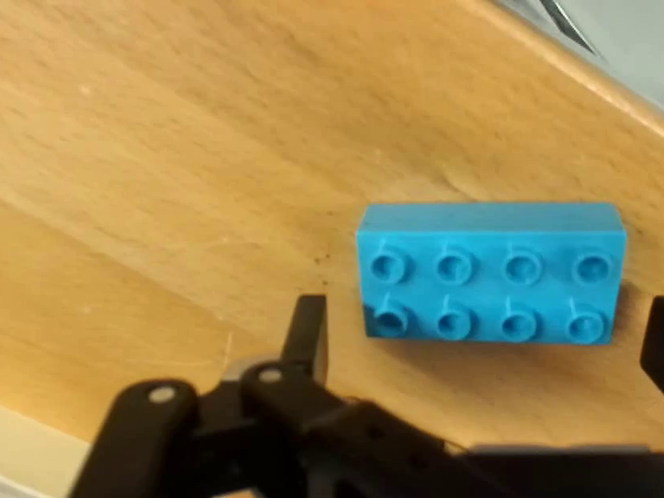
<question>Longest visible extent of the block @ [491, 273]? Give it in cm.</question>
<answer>About 6.8 centimeters</answer>
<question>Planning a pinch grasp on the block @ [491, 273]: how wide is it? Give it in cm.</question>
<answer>About 3.9 centimeters</answer>
